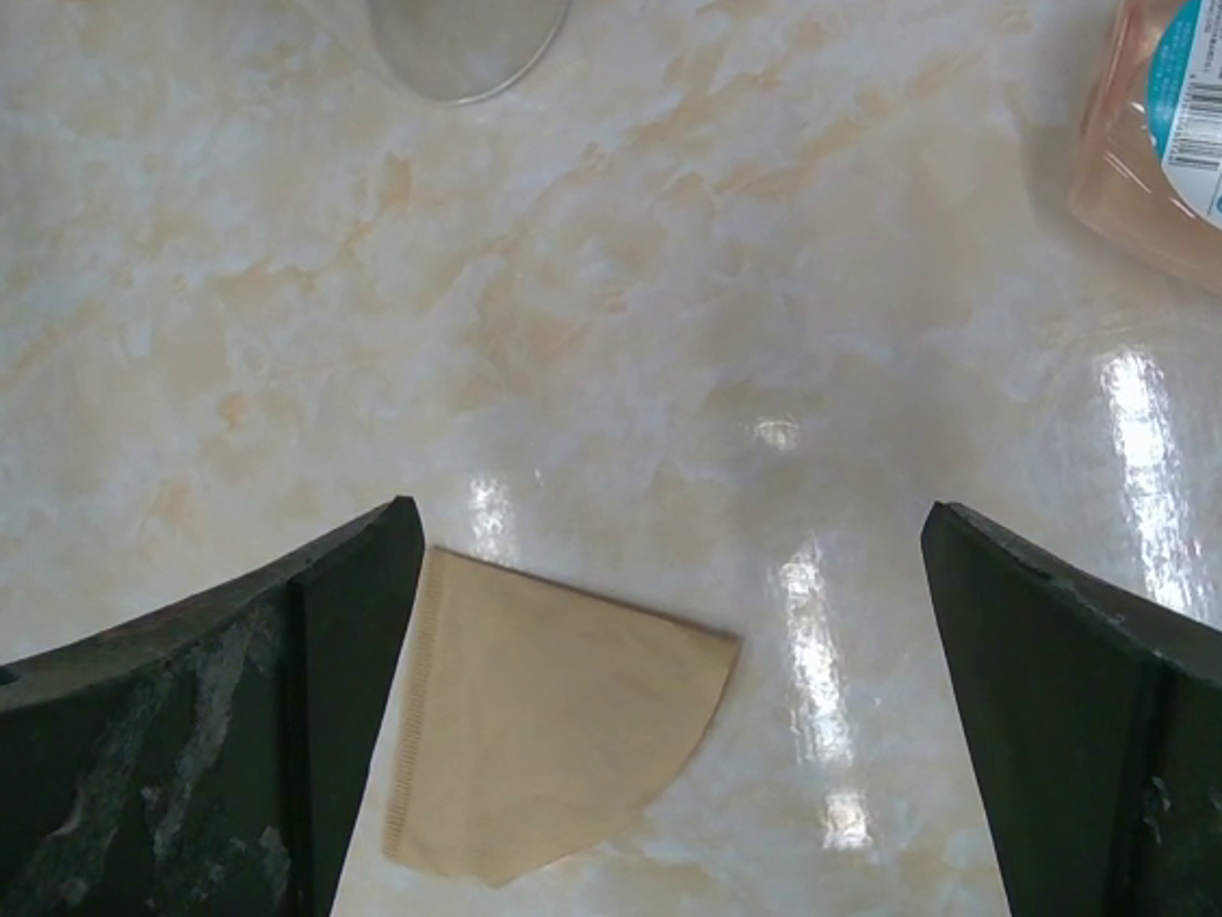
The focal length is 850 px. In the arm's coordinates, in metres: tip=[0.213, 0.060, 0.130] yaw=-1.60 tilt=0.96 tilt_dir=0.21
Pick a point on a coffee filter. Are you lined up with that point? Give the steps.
Coffee filter: pixel (553, 733)
Going straight down, the gripper lands at: (797, 488)
Error right in the picture: about -0.084 m
Error up in the picture: about -0.085 m
Picture right, in the arm's axes = (cos(yaw), sin(yaw)) = (cos(-1.60), sin(-1.60)) = (-0.029, -1.000)
Picture up, in the arm's axes = (-sin(yaw), cos(yaw)) = (1.000, -0.029)
Move = error right * picture right + error up * picture up = -0.084 * (-0.029, -1.000) + (-0.085) * (1.000, -0.029) = (-0.083, 0.086) m
Goal = tip + move = (0.213, 0.060) + (-0.083, 0.086) = (0.130, 0.146) m
Length of the move = sqrt((-0.083)^2 + 0.086^2) = 0.120 m
Lined up (within 0.02 m)? 0.120 >= 0.02, so no
